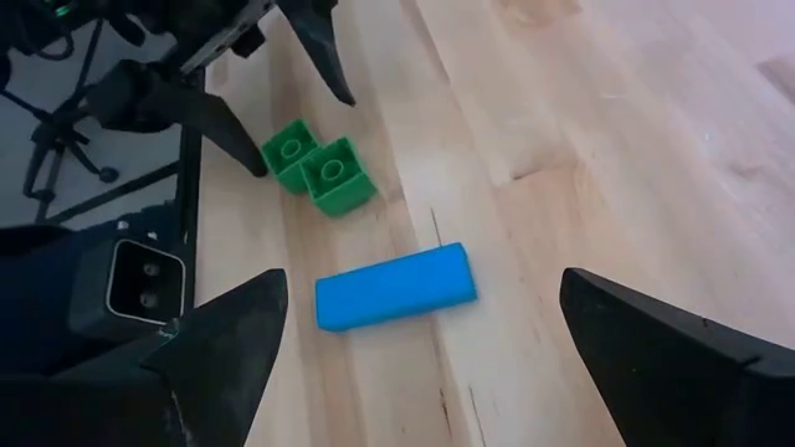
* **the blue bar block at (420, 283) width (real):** 2.6 cm
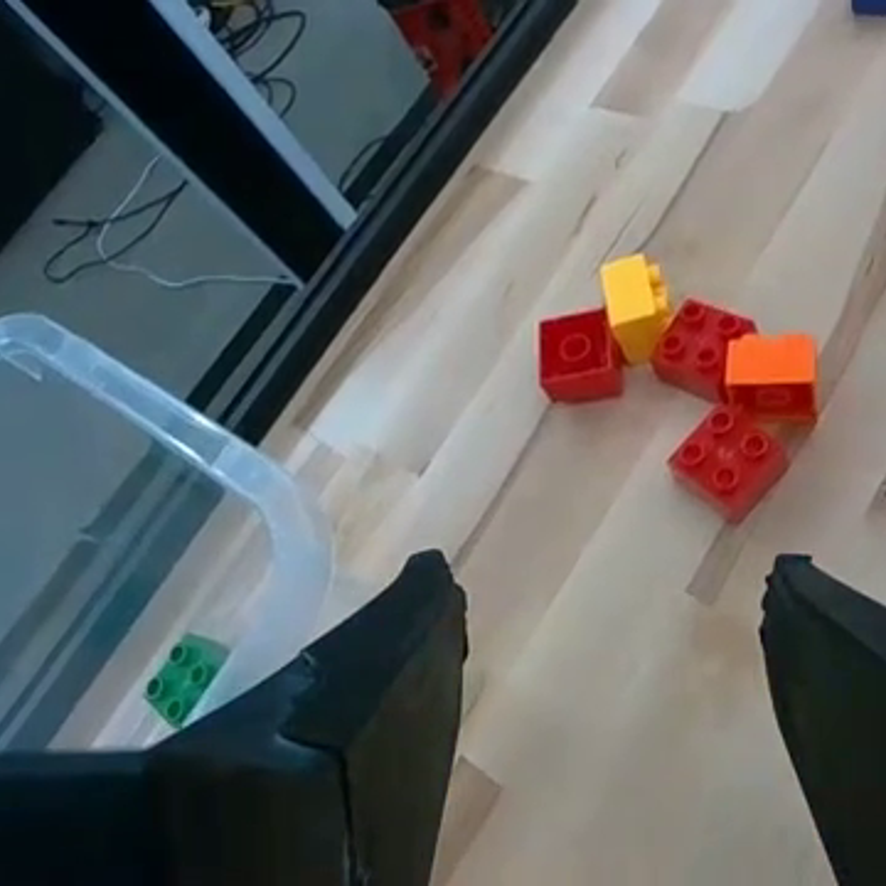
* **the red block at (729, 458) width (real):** 3.5 cm
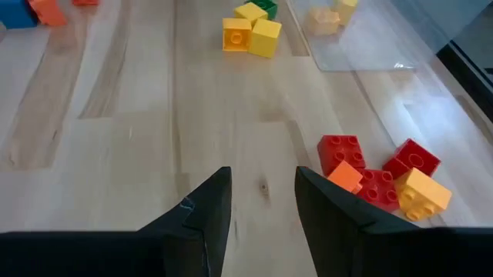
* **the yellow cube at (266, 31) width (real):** 3.0 cm
